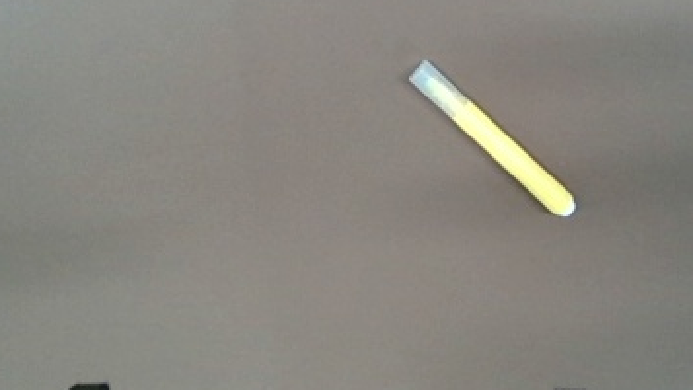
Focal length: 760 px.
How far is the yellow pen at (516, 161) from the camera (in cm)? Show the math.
True span ≈ 13.4 cm
Edge pixels: (416, 68), (571, 212)
Apparent span = √((571 − 416)² + (212 − 68)²) = 212 px
Depth = focal length × true span / apparent span = 760 × 13.4 / 212 = 48.0 cm
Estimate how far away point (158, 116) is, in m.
0.448
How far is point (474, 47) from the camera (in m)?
0.445
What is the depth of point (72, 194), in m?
0.459
